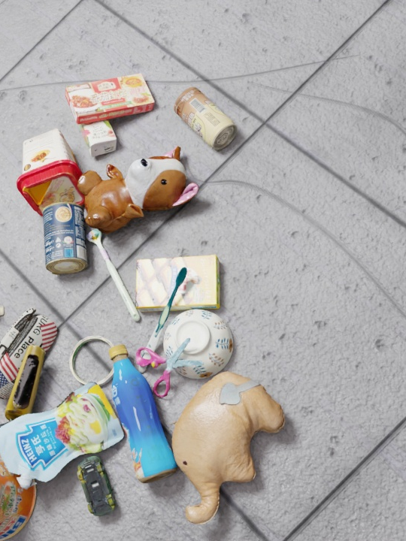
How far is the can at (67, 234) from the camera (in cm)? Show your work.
Edge pixels: (62, 202), (67, 274)
Real size ≈ 12.7 cm
Apparent size = √((67 − 62)² + (274 − 202)²) = 72 px
Focal length ≈ 690 px
Depth = focal length × real size / apparent size = 690 × 12.7 / 72 = 121.7 cm
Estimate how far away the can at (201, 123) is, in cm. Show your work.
Edge pixels: (180, 94), (231, 143)
Real size ≈ 12.5 cm
Apparent size = √((231 − 180)² + (143 − 94)²) = 71 px
Depth = focal length × real size / apparent size = 690 × 12.5 / 71 = 121.5 cm
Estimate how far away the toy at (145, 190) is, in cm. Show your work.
Edge pixels: (87, 223), (196, 183)
Real size ≈ 20.1 cm
Apparent size = √((196 − 87)² + (223 − 183)²) = 116 px
Depth = focal length × real size / apparent size = 690 × 20.1 / 116 = 119.6 cm
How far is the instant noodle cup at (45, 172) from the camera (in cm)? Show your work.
Edge pixels: (41, 133), (41, 214)
Real size ≈ 14.8 cm
Apparent size = 214 − 133 = 81 px
Depth = focal length × real size / apparent size = 690 × 14.8 / 81 = 126.1 cm
